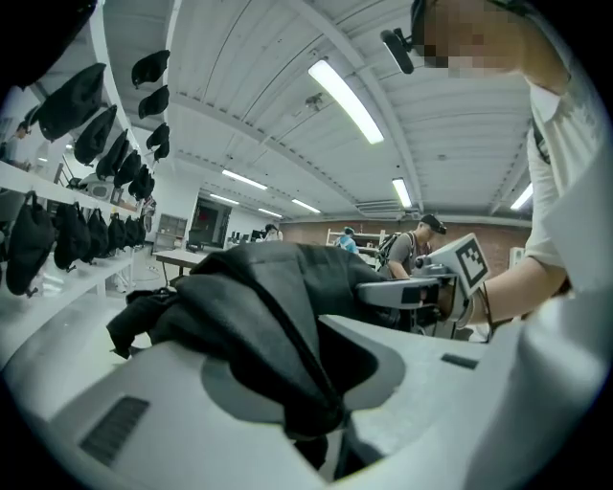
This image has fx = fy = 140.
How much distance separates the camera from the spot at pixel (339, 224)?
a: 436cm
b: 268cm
a
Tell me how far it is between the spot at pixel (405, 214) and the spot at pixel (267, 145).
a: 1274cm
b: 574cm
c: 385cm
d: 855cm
c
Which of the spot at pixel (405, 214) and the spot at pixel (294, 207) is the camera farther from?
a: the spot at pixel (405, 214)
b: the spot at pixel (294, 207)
b
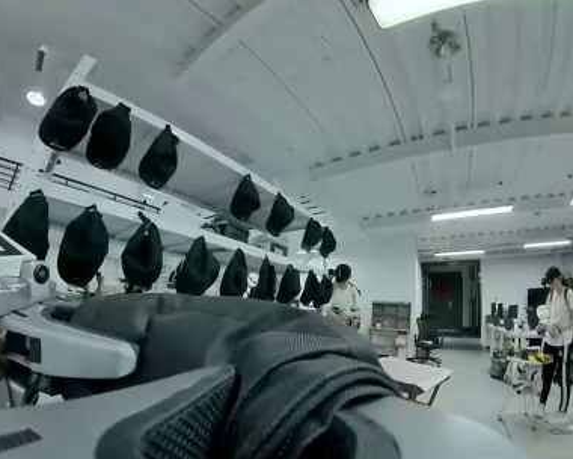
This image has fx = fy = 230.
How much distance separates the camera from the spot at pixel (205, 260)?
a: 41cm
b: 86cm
b
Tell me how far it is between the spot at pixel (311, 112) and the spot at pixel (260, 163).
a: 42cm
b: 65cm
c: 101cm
c
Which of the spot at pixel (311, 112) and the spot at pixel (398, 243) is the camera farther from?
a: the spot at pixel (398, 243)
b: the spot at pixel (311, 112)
a
